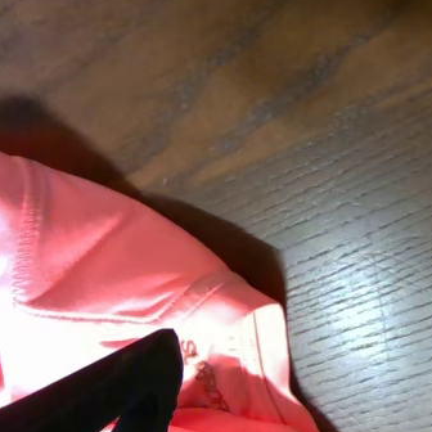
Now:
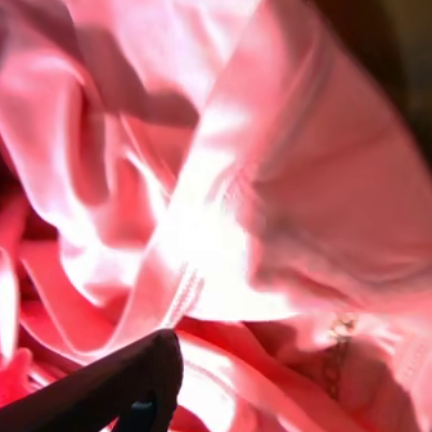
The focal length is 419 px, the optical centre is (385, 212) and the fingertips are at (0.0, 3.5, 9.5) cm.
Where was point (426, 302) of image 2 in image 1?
[197, 313]
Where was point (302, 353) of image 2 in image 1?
[185, 391]
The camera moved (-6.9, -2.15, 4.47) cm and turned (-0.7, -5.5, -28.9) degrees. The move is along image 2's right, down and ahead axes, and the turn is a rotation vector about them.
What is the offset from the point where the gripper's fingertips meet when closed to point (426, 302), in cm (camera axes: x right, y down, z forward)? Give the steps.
In image 1: (197, 313)
Lens distortion: small
Without the rotation = (197, 313) rotated by (0.7, 5.5, 28.9) degrees = (220, 215)
Parallax in x = 220 - 426 = -206 px
Pixels from centre = 220 - 385 = -165 px
Depth = (focal length · move right - pixels from centre · move ahead) / parallax = (419 · (-6.9) - (-165) · 4.47) / (-206) = (-2891.1 - (-737.55)) / (-206) = -2153.55 / (-206) = 10.5 cm
Right of the camera = (x - centre x) · depth / focal length = (426 - 385) · 10.5 / 419 = 1.0 cm
Down from the camera = (y - centre y) · depth / focal length = (302 - 212) · 10.5 / 419 = 2.3 cm
Offset = (right, down, depth) - fingertips = (1.0, 2.3, 10.5) - (0.0, 3.5, 9.5) = (1.0, -1.2, 1.0) cm
Between the fingers? maybe
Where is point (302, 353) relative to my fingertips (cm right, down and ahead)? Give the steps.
In image 1: (185, 391)
Lens distortion: small
Without the rotation = (185, 391) rotated by (0.7, 5.5, 28.9) degrees = (175, 274)
Parallax in x = 175 - 302 = -127 px
Pixels from centre = 175 - 385 = -210 px
Depth = (focal length · move right - pixels from centre · move ahead) / parallax = (419 · (-6.9) - (-210) · 4.47) / (-127) = (-2891.1 - (-938.7)) / (-127) = -1952.4 / (-127) = 15.4 cm
Right of the camera = (x - centre x) · depth / focal length = (302 - 385) · 15.4 / 419 = -3.1 cm
Down from the camera = (y - centre y) · depth / focal length = (353 - 212) · 15.4 / 419 = 5.2 cm
Offset = (right, down, depth) - fingertips = (-3.1, 5.2, 15.4) - (0.0, 3.5, 9.5) = (-3.1, 1.7, 5.9) cm
Between the fingers? no
